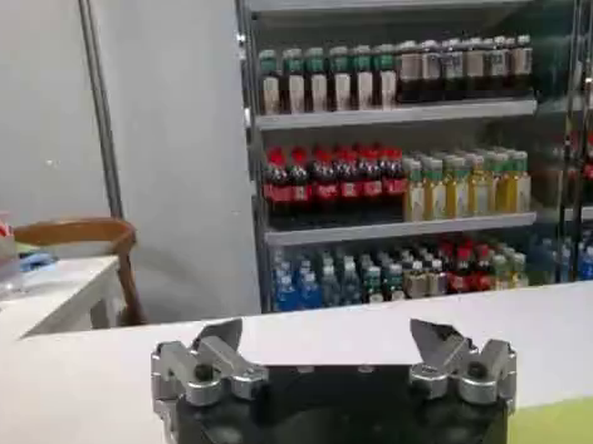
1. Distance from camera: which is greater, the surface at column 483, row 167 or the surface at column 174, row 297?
The surface at column 174, row 297
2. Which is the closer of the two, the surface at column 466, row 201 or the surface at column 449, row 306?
The surface at column 449, row 306
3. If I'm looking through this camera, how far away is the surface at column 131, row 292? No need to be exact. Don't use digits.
One hundred forty-two centimetres
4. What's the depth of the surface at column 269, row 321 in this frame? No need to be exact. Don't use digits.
Fifty-six centimetres
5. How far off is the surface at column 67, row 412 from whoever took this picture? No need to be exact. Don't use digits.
Forty centimetres
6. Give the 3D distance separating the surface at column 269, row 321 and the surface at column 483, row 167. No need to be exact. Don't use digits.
One hundred five centimetres
